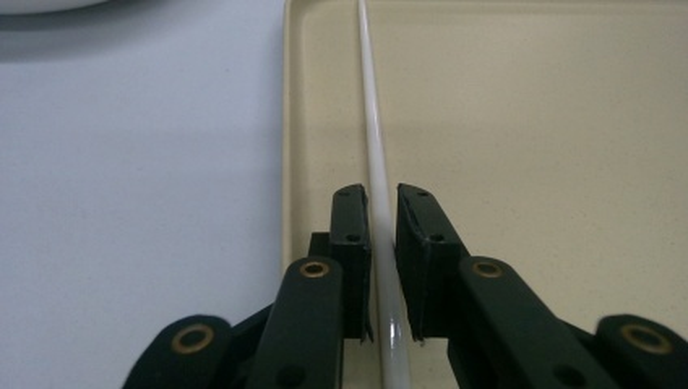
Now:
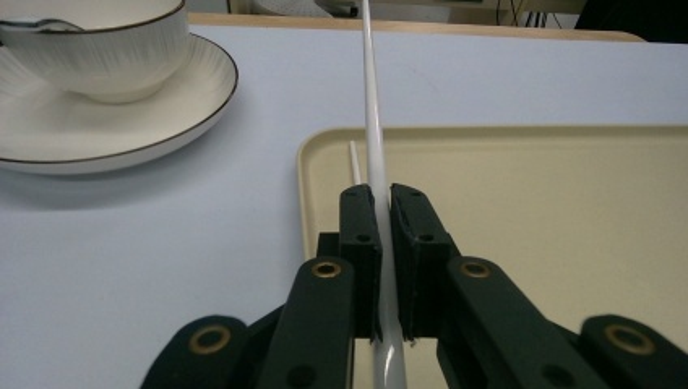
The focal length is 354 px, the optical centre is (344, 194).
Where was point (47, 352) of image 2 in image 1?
out of view
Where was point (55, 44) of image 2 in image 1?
out of view
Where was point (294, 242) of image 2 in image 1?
[276, 111]
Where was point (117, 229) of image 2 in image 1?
[46, 90]
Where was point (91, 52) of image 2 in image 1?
out of view
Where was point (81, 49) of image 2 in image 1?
out of view
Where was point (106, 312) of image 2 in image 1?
[20, 185]
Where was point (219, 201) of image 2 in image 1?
[183, 63]
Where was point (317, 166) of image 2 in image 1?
[313, 24]
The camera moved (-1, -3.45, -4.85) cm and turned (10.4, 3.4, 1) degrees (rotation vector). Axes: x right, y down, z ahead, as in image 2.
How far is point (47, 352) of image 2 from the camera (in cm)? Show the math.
Match in image 1: out of view, so can't triangulate
Depth ≈ 14.9 cm
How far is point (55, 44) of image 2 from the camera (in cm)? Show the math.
Match in image 1: out of view, so can't triangulate
Depth ≈ 19.9 cm
